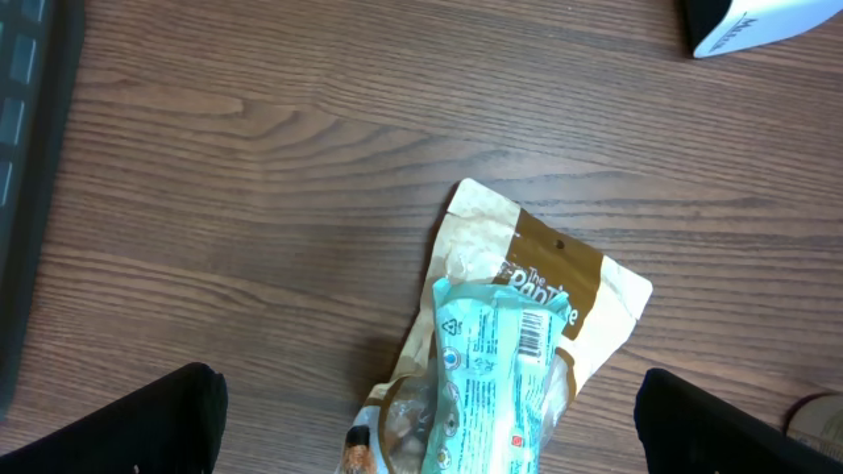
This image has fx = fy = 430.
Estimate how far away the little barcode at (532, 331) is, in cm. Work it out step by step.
Real size ≈ 2.4 cm
Opposite edges: (529, 356), (535, 313)
Apparent size = √((535 - 529)² + (356 - 313)²) = 43 px
Depth = focal length · real size / apparent size = 430 · 2.4 / 43 = 24.0 cm
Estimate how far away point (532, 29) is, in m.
0.297
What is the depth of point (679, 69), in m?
0.297
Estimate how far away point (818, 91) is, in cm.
29.7
